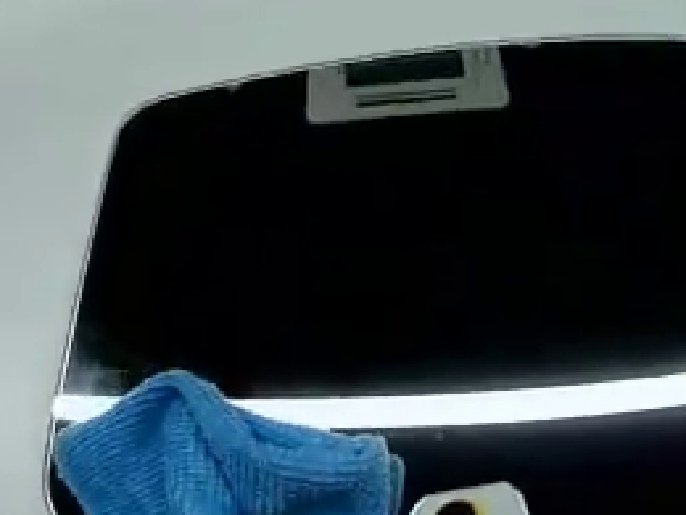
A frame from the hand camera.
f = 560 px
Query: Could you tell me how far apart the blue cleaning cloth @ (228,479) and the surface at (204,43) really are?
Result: Approx. 192 millimeters.
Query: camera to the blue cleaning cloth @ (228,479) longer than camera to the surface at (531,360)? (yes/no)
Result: No.
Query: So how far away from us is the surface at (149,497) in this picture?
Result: Approx. 104 millimeters.
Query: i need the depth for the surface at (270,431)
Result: Approx. 106 millimeters.
